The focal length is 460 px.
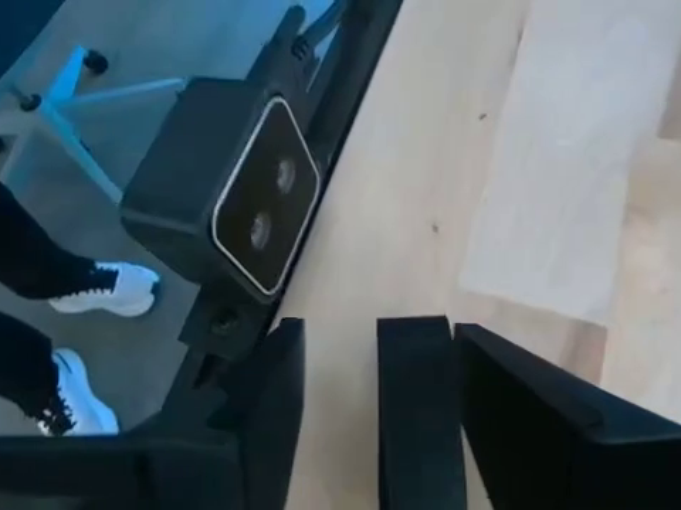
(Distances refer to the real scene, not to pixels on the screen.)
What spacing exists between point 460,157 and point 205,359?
0.107 m

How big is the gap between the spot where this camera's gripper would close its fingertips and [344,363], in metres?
0.030

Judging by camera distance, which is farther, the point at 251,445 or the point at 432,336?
the point at 432,336

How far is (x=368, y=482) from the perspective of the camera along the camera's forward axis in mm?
121

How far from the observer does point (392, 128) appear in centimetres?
16.9

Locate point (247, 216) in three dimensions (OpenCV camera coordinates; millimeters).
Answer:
(-23, -9, 112)

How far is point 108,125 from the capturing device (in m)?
1.343

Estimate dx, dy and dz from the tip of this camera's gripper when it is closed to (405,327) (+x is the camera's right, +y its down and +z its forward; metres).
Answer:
(0.007, 0.000, 0.009)

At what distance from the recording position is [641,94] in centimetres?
16.2

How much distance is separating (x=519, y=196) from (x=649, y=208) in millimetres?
39

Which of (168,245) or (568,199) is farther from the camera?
(568,199)

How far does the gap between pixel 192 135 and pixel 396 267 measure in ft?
0.237

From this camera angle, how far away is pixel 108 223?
3.915 feet

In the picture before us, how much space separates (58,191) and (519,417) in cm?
145.0

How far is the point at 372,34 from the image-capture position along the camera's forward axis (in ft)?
0.622

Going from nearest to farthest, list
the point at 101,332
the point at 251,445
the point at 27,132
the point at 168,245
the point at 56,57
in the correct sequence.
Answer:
the point at 251,445 → the point at 168,245 → the point at 101,332 → the point at 27,132 → the point at 56,57

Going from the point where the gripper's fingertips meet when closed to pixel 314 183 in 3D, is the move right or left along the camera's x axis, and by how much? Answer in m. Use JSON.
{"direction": "left", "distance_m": 0.018}

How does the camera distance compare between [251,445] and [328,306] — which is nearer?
[251,445]

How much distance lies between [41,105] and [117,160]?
218 millimetres

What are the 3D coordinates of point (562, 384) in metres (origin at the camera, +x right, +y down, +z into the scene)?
(0.034, 0.020, 0.071)

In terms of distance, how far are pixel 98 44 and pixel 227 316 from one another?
1.762 m

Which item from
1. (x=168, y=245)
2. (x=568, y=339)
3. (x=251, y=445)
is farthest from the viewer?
(x=568, y=339)

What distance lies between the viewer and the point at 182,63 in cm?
144.8

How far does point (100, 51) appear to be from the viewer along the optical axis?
1523mm

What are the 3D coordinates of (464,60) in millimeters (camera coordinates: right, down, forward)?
(48, -75, 178)

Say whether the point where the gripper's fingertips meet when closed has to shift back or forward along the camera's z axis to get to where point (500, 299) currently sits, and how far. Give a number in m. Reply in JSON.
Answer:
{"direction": "forward", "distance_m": 0.028}

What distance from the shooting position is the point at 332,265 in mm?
149
